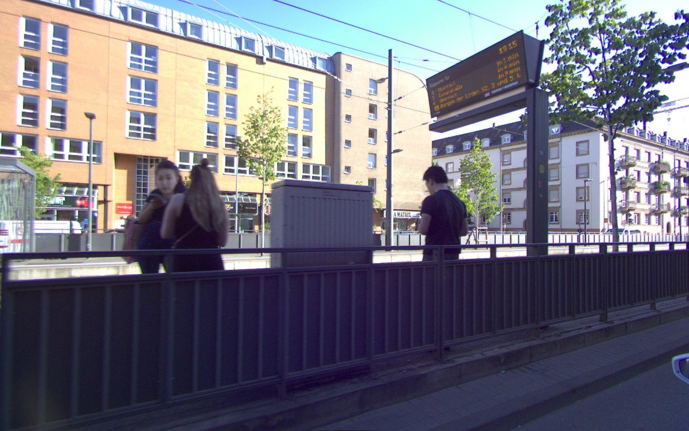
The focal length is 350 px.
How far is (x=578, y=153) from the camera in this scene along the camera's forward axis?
167ft

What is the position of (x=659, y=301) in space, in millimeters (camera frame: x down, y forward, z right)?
(1264, 5562, 4922)

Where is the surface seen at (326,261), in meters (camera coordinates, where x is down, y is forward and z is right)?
(0.30, 2.60, -0.16)

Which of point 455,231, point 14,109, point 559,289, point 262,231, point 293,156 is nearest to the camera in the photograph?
point 262,231

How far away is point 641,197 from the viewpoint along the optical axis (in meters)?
56.3

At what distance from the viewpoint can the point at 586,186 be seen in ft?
164

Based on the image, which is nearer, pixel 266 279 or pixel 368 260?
pixel 368 260

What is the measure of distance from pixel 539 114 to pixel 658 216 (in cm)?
7413

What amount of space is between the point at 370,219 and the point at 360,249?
0.80 ft

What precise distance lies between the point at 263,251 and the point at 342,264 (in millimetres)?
592

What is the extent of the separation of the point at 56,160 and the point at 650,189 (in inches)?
3048

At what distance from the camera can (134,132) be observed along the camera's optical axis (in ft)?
104

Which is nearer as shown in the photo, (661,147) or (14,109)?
(14,109)

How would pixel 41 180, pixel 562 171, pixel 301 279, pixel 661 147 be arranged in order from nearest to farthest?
pixel 301 279 → pixel 41 180 → pixel 562 171 → pixel 661 147

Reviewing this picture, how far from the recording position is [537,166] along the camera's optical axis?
4106 millimetres

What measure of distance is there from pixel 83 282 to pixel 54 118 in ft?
84.0

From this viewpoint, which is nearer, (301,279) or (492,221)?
(301,279)

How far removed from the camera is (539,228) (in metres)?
4.09

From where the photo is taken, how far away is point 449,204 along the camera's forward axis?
3172 millimetres

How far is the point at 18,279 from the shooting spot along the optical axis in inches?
330

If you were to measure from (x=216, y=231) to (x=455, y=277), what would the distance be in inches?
81.6

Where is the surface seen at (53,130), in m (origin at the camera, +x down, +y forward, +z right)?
(-6.34, 26.59, -22.09)

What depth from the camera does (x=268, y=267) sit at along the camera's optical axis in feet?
37.4
